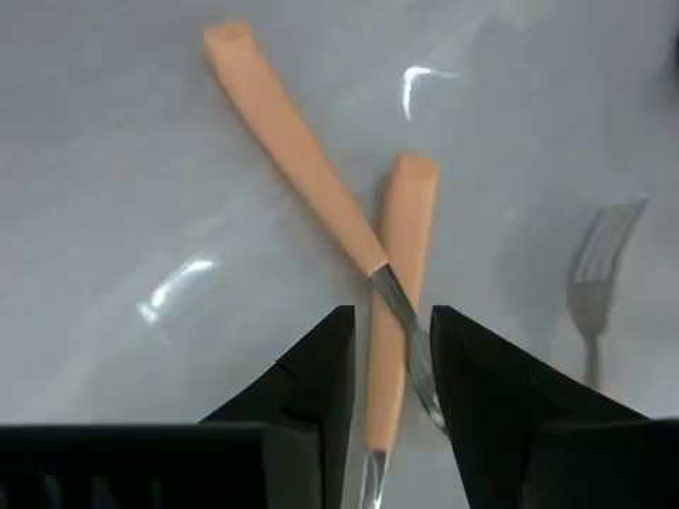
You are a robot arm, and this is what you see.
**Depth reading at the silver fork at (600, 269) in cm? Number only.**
20.6

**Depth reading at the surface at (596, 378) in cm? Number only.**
19.5

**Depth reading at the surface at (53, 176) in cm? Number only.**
18.1

